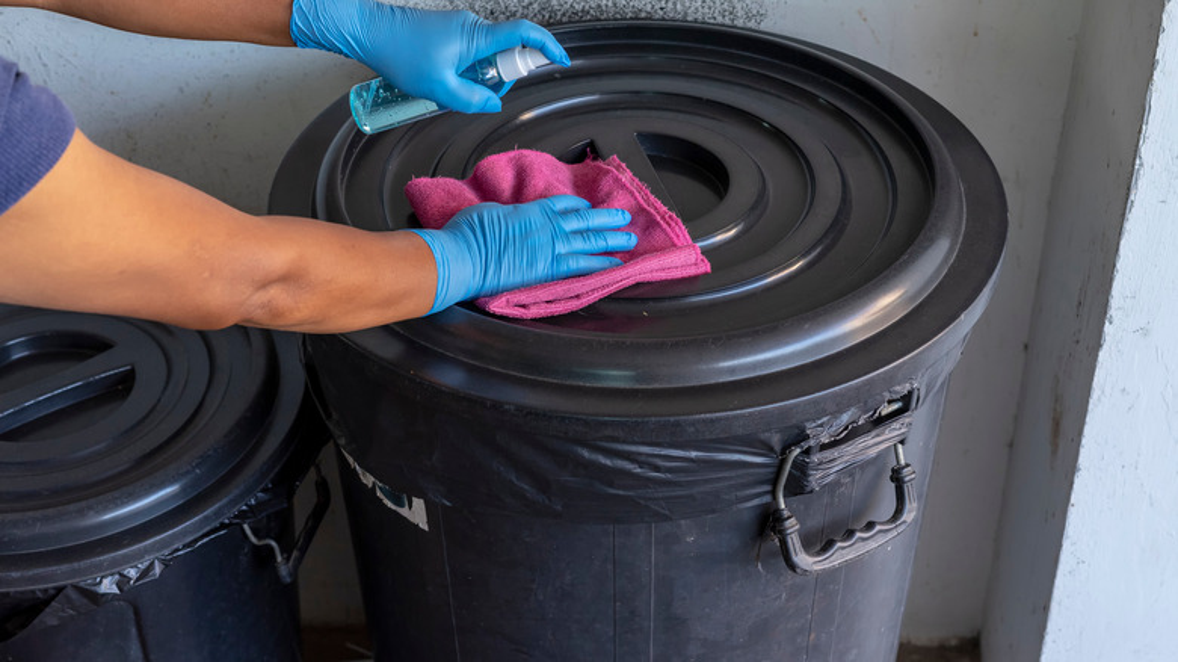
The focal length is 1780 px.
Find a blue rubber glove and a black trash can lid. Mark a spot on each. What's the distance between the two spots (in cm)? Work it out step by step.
Blue rubber glove: pixel (523, 247), depth: about 120.4 cm
Black trash can lid: pixel (743, 185), depth: about 129.8 cm
Gap across the image: about 16.5 cm
Depth gap = 129.8 - 120.4 = 9.4 cm
Distance = sqrt(gap across the image^2 + depth gap^2) = sqrt(16.5^2 + 9.4^2) = 19.0 cm
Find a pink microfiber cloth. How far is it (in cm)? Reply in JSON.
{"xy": [565, 180], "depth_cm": 129.3}
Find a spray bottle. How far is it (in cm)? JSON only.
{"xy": [411, 109], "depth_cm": 135.1}
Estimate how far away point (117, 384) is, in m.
1.38
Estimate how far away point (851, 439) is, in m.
1.19
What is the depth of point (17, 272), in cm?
104.2
